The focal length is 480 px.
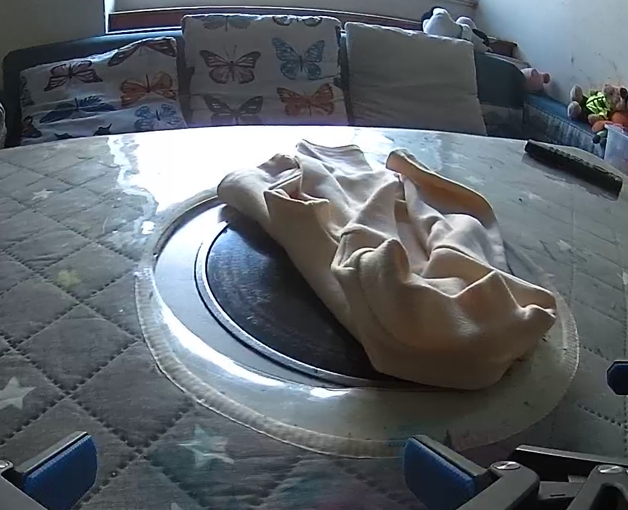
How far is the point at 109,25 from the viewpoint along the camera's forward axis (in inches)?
72.30

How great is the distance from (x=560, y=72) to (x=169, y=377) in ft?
8.189

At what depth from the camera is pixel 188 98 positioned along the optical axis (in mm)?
1712

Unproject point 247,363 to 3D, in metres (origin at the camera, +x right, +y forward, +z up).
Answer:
(-0.035, 0.247, -0.057)

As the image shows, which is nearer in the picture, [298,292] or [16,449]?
[16,449]

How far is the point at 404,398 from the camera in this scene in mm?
236

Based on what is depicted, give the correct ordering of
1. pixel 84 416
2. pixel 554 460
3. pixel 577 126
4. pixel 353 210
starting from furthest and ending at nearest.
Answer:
pixel 577 126
pixel 353 210
pixel 84 416
pixel 554 460

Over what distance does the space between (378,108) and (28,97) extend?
137.2 centimetres

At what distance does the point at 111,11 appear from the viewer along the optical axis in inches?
76.98

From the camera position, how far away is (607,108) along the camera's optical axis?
1.719 m

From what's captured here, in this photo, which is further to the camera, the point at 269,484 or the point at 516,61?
the point at 516,61

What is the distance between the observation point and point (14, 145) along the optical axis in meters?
1.452

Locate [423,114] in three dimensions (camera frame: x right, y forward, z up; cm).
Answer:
(46.1, 190.6, 59.0)

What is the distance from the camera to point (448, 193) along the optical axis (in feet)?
1.422

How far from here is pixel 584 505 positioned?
6.9 cm

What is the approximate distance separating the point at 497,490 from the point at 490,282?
0.597 ft

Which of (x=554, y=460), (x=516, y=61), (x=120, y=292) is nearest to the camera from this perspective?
(x=554, y=460)

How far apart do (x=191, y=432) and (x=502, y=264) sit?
273 millimetres

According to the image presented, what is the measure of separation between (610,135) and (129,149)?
173.5 cm

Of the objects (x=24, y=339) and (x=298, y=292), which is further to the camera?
(x=298, y=292)

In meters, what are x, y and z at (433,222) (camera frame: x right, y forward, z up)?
(0.097, 0.377, 0.028)

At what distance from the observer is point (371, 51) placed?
1850mm

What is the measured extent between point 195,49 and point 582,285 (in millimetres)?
1674
